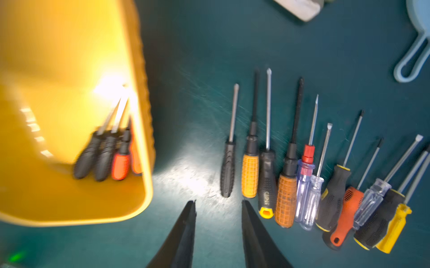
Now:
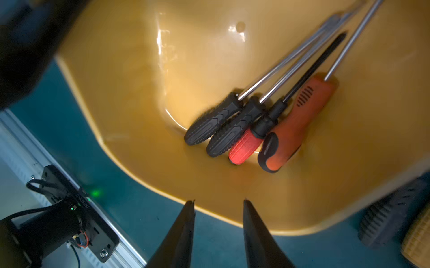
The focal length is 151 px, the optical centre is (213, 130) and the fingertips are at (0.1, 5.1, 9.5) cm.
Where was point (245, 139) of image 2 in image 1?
[116, 159]
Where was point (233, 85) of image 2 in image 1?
[94, 124]
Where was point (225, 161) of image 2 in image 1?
[111, 180]
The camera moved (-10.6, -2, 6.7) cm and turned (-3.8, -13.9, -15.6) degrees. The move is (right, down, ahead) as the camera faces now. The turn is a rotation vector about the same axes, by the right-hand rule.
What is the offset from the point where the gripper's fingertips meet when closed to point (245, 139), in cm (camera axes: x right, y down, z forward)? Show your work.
Same point in image 1: (116, 159)
Lens distortion: small
Corrected for the turn = (116, 159) rotated by (3.8, 13.9, 15.6) degrees = (159, 127)
Parallax in x = 159 - 245 = -86 px
Pixels from centre = 159 - 213 = -54 px
Depth = (focal length * move right - pixels from centre * move ahead) / parallax = (151 * (-10.6) - (-54) * 6.7) / (-86) = (-1600.6 - (-361.8)) / (-86) = -1238.8 / (-86) = 14.4 cm
Right of the camera = (x - centre x) * depth / focal length = (245 - 213) * 14.4 / 151 = 3.1 cm
Down from the camera = (y - centre y) * depth / focal length = (139 - 130) * 14.4 / 151 = 0.9 cm
From the fingertips = (right, down, depth) - fingertips = (3.1, 0.9, 14.4) - (0.1, 5.1, 9.5) = (3.0, -4.2, 4.9) cm
Is that point where the fingertips would close? no
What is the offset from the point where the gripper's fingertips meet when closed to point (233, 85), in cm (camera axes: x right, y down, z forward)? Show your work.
Same point in image 1: (94, 124)
Lens distortion: small
Corrected for the turn = (94, 124) rotated by (3.8, 13.9, 15.6) degrees = (150, 92)
Parallax in x = 150 - 233 = -83 px
Pixels from centre = 150 - 213 = -63 px
Depth = (focal length * move right - pixels from centre * move ahead) / parallax = (151 * (-10.6) - (-63) * 6.7) / (-83) = (-1600.6 - (-422.1)) / (-83) = -1178.5 / (-83) = 14.2 cm
Right of the camera ~ 1.9 cm
Down from the camera ~ -4.0 cm
From the fingertips = (right, down, depth) - fingertips = (1.9, -4.0, 14.2) - (0.1, 5.1, 9.5) = (1.8, -9.1, 4.7) cm
Is that point where the fingertips would close? no
